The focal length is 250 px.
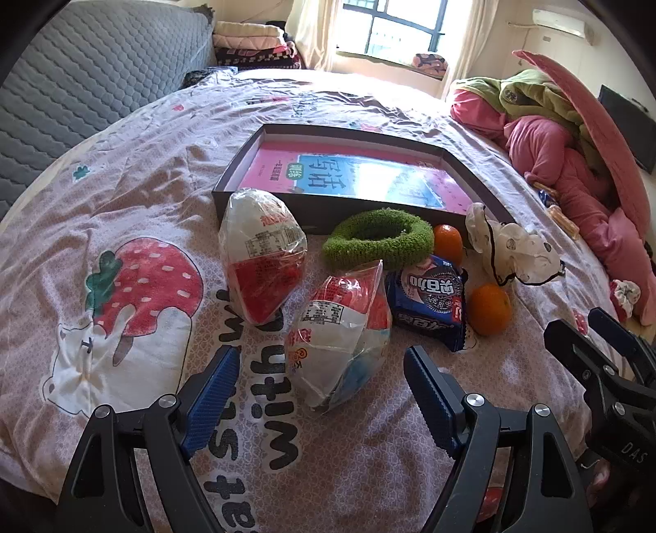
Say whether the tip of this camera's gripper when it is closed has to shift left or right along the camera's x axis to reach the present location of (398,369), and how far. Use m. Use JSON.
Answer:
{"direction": "right", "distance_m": 0.045}

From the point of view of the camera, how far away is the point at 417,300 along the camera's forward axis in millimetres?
154

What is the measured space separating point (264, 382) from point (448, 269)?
5.68 inches

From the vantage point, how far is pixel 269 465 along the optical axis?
0.101 metres

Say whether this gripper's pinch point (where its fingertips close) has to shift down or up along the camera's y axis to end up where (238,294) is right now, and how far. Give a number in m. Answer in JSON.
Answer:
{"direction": "up", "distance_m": 0.028}

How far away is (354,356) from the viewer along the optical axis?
10.1cm

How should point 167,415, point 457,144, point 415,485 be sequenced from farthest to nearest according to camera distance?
point 457,144
point 415,485
point 167,415

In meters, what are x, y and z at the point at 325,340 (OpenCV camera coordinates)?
(0.000, 0.025, 0.104)

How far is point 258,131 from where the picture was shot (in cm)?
30.4

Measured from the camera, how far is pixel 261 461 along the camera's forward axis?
0.101 metres

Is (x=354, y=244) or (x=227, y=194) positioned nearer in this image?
(x=354, y=244)

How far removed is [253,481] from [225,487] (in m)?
0.015

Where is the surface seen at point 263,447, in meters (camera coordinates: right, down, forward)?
(-0.031, 0.084, 0.106)

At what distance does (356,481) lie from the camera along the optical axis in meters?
0.099

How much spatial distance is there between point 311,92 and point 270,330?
0.753 metres

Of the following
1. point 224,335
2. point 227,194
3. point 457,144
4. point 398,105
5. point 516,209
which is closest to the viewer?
point 224,335

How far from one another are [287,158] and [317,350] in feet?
0.928

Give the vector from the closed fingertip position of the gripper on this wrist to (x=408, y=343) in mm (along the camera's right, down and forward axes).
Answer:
(55, 6, 25)

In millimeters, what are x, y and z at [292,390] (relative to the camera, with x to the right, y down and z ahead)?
(-17, 59, 128)

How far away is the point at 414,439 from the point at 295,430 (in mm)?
64

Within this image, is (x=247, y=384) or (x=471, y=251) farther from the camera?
(x=471, y=251)

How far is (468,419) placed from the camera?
0.063 meters

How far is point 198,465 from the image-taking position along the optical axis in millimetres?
91

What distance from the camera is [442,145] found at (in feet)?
1.537

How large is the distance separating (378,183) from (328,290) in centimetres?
20.7

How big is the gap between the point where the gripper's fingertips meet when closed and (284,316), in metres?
0.040

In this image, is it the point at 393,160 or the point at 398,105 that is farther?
the point at 398,105
